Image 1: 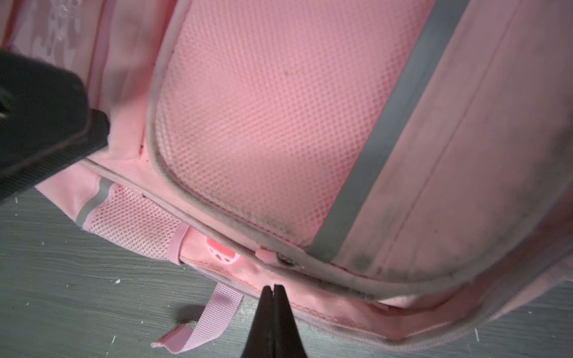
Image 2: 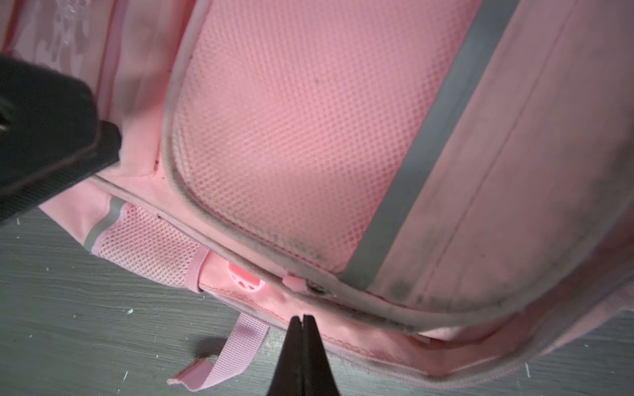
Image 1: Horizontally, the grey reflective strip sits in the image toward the right.
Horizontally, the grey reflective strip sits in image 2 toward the right.
